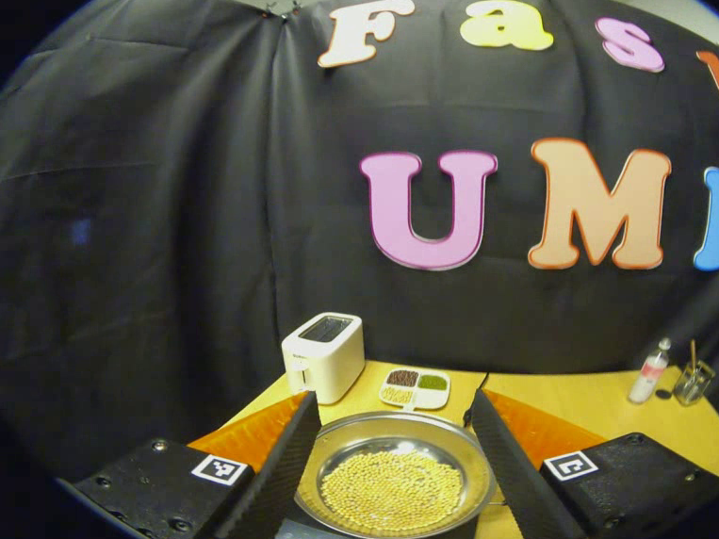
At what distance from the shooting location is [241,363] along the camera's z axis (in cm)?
78.5

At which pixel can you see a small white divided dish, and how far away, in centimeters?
(416, 388), 62.6 centimeters

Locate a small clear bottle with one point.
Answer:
(650, 372)

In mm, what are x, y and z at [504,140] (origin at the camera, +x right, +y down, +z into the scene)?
(300, -311, 529)

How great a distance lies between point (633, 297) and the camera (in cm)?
48.3

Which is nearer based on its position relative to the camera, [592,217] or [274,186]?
[592,217]

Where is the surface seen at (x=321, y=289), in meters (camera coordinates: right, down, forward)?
(-0.100, 0.061, 0.788)

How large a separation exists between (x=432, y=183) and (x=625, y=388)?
0.74 metres

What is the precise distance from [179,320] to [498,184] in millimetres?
816

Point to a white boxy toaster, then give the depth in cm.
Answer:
(323, 355), 54.9 cm

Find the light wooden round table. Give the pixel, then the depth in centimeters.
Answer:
[600, 404], 44.1 centimeters

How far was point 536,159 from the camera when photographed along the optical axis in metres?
0.51

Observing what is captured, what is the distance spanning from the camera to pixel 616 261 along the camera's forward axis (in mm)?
484

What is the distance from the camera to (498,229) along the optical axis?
0.59 m

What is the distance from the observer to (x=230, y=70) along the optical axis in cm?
61.6

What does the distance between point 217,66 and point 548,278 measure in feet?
3.47

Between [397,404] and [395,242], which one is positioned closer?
[397,404]

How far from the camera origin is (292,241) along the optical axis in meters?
0.78

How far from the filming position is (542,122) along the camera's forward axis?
1.581ft

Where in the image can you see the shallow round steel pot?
[392, 447]

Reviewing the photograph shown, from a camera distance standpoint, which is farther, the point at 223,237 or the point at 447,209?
the point at 223,237

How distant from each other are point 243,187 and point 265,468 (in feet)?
2.58

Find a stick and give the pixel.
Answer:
[693, 354]
